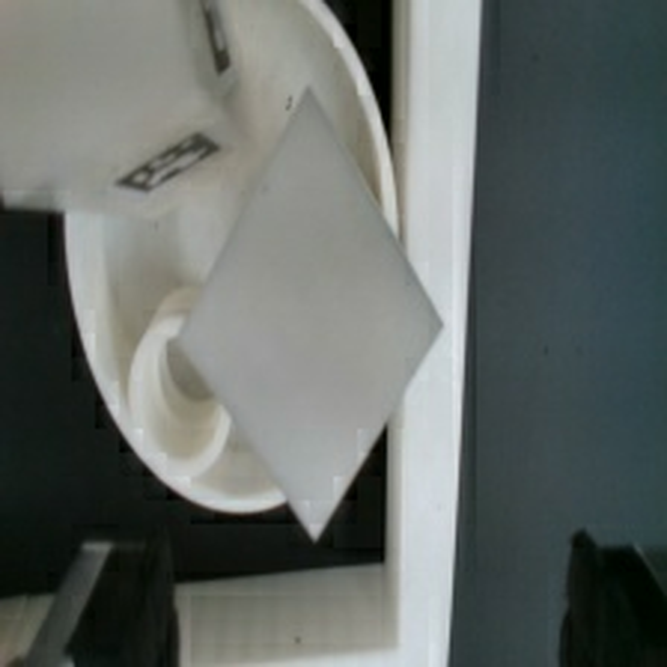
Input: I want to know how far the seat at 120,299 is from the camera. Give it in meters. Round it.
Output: ~0.16 meters.
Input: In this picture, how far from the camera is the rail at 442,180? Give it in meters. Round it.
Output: ~0.14 meters.
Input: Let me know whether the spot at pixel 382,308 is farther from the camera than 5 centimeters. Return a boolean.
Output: True
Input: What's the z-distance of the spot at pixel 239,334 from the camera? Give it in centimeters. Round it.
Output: ~9 centimeters.
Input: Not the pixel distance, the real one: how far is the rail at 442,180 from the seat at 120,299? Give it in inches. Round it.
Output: ~4 inches.
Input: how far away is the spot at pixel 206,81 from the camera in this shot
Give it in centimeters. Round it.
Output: ~9 centimeters.
